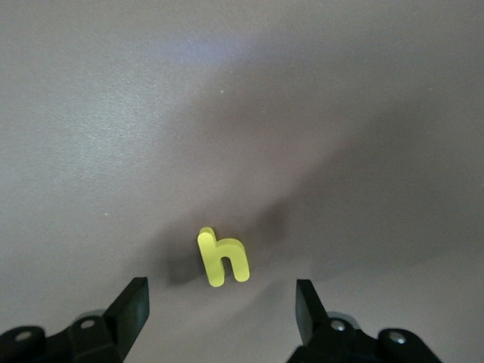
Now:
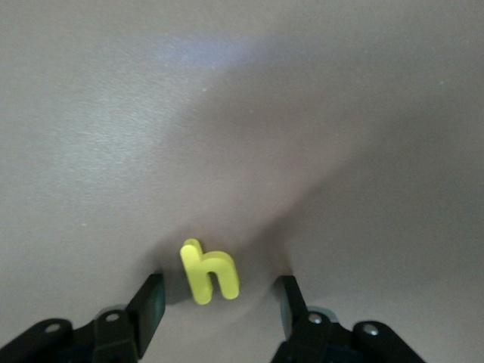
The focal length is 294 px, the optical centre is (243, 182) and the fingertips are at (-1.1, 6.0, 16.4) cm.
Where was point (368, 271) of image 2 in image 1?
[364, 255]
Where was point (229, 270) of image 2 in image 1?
[241, 255]
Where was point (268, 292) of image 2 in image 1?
[275, 274]
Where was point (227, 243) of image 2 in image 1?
[238, 230]
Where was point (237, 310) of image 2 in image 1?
[247, 290]
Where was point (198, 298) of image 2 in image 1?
[212, 281]
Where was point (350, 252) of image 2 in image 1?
[348, 238]
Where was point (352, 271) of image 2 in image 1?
[350, 256]
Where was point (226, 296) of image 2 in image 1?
[238, 279]
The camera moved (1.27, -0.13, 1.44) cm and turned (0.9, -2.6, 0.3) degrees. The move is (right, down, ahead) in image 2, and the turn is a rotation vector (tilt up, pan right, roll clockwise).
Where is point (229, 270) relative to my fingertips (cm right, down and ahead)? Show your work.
Same point in image 1: (241, 255)
Lens distortion: small
With the camera's turn undone = (241, 255) rotated by (-0.9, 2.6, -0.3) degrees = (255, 260)
Disparity in x = 255 - 229 = 26 px
Pixels from centre = 255 - 243 = 12 px
Depth = (focal length * move right - pixels from centre * move ahead) / disparity = (294 * 1.27 - 12 * 1.44) / 26 = (373.38 - 17.28) / 26 = 356.1 / 26 = 13.7 cm
Right of the camera = (x - centre x) * depth / focal length = (229 - 243) * 13.7 / 294 = -0.7 cm
Down from the camera = (y - centre y) * depth / focal length = (270 - 182) * 13.7 / 294 = 4.1 cm
From the fingertips = (right, down, depth) - fingertips = (-0.7, 4.1, 13.7) - (-1.1, 6.0, 16.4) = (0.4, -1.9, -2.7) cm
Would the fingertips close on that exact spot? no
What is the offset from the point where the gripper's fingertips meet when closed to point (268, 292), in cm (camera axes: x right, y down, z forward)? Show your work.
Same point in image 1: (275, 274)
Lens distortion: small
With the camera's turn undone = (275, 274) rotated by (-0.9, 2.6, -0.3) degrees = (289, 279)
Disparity in x = 289 - 268 = 21 px
Pixels from centre = 289 - 243 = 46 px
Depth = (focal length * move right - pixels from centre * move ahead) / disparity = (294 * 1.27 - 46 * 1.44) / 21 = (373.38 - 66.24) / 21 = 307.14 / 21 = 14.6 cm
Right of the camera = (x - centre x) * depth / focal length = (268 - 243) * 14.6 / 294 = 1.2 cm
Down from the camera = (y - centre y) * depth / focal length = (292 - 182) * 14.6 / 294 = 5.5 cm
From the fingertips = (right, down, depth) - fingertips = (1.2, 5.5, 14.6) - (-1.1, 6.0, 16.4) = (2.3, -0.5, -1.8) cm
Would the fingertips close on that exact spot? maybe
